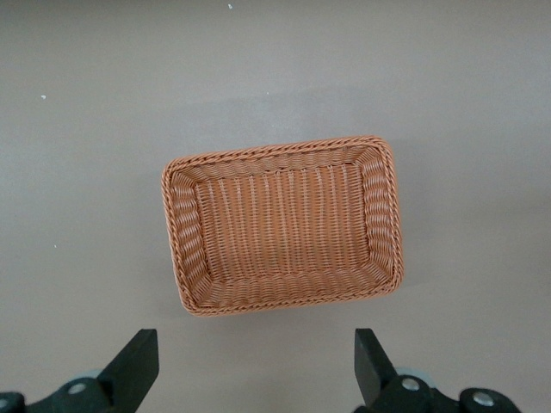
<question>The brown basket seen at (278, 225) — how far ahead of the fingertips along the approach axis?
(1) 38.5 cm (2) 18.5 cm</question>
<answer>(1)</answer>
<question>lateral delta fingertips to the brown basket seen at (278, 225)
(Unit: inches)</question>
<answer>right: 0.4 in</answer>
